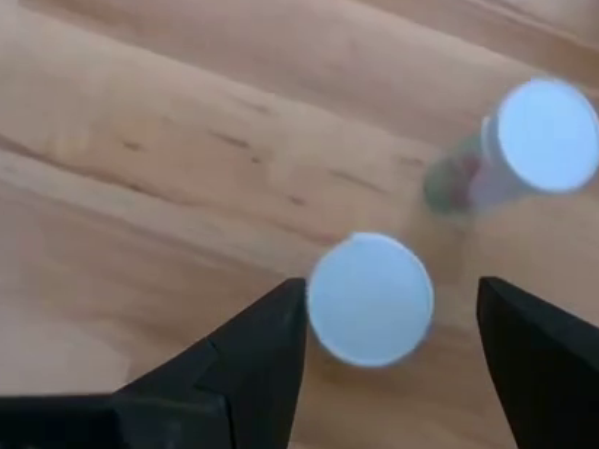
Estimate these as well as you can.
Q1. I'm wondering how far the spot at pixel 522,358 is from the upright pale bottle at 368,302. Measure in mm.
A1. 31

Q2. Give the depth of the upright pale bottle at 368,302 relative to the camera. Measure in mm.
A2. 96

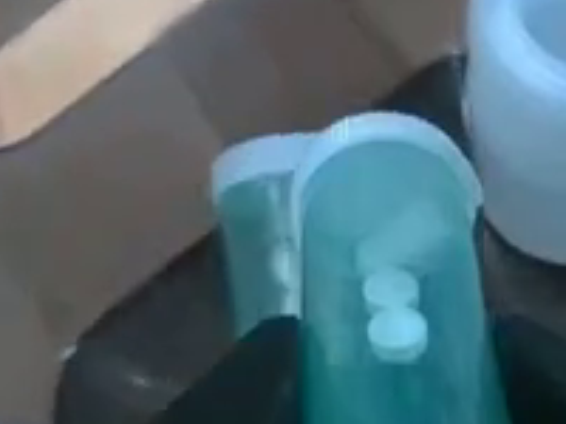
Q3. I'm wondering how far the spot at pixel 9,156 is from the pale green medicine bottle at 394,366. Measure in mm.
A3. 136

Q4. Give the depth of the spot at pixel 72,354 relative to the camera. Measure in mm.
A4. 184

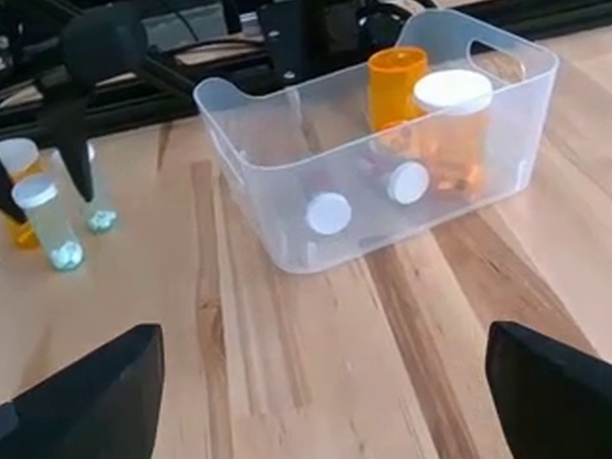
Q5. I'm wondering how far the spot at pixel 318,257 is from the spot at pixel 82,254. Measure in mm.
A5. 166

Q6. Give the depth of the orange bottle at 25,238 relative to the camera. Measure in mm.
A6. 412

